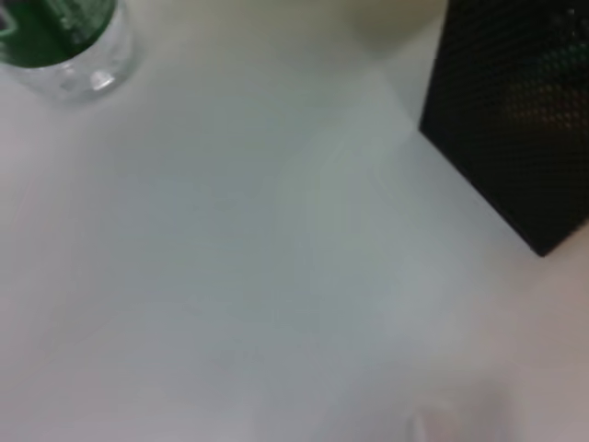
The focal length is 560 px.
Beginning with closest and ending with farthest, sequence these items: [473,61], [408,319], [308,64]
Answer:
[473,61]
[408,319]
[308,64]

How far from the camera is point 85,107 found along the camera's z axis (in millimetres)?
243

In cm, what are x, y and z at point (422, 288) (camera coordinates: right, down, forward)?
(4.6, 2.5, 21.2)

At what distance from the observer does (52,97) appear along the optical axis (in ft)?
0.77

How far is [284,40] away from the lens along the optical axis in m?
0.25

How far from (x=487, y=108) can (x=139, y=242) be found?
5.52 inches

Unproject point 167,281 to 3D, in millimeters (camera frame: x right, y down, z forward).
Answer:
(-52, 23, 219)

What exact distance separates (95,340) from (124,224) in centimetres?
4.7

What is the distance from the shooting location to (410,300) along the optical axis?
0.21 m

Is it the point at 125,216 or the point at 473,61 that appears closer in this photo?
the point at 473,61

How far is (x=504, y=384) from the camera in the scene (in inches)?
7.81

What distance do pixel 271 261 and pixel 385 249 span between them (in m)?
0.04

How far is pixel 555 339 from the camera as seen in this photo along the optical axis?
202mm

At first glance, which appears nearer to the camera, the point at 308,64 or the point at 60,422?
the point at 60,422

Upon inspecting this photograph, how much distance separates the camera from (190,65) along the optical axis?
251mm

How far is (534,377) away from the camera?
0.20m

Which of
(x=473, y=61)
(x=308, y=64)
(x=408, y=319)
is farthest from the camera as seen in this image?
(x=308, y=64)

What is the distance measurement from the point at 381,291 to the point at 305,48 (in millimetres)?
115

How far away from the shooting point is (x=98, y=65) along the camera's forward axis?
0.741ft

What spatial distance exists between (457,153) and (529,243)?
0.04m

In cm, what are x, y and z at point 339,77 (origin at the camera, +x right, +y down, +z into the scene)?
(1.7, -6.3, 24.4)

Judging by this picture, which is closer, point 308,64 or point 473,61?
point 473,61
